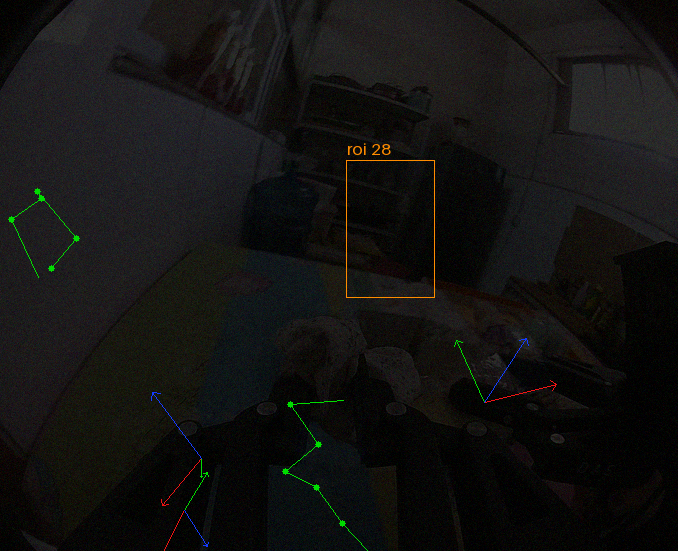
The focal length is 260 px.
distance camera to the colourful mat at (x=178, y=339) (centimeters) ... 22.6
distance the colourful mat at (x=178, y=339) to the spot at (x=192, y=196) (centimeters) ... 30.3
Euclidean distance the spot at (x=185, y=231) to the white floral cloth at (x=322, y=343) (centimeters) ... 42.7
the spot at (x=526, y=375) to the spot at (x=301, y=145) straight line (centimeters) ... 100.1
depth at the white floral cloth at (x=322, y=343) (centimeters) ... 9.8
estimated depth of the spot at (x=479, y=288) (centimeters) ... 220.8
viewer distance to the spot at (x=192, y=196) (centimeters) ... 40.7
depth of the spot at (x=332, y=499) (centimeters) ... 13.2
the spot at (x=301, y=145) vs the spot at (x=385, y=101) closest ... spot at (x=301, y=145)
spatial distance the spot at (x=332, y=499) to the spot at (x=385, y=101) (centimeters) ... 223.6
